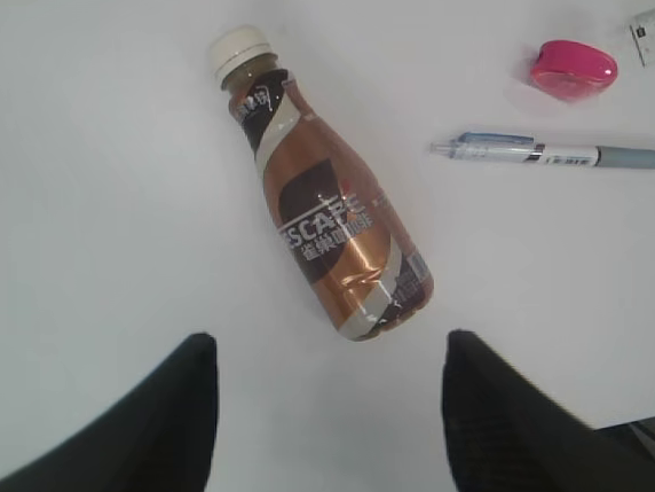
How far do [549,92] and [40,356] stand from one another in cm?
32.2

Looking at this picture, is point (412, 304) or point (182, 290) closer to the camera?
point (412, 304)

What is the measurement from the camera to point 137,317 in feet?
1.042

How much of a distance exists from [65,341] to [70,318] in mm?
13

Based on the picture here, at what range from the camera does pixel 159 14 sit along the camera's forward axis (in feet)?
1.007

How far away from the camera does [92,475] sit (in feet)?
0.231

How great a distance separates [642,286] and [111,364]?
1.018 ft

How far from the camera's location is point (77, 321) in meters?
0.315

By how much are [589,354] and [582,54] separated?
0.171 metres

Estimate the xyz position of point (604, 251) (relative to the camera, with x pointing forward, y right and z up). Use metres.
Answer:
(0.336, 0.162, -0.003)

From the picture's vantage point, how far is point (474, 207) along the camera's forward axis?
328 millimetres

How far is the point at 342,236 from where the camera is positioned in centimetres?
26.5

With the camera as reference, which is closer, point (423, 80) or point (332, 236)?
point (332, 236)

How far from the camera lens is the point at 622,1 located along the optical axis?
1.071 ft

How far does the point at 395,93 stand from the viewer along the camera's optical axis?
1.049 ft

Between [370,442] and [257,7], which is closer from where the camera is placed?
[257,7]

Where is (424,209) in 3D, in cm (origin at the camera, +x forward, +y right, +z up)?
(32.6, 5.6, 2.1)

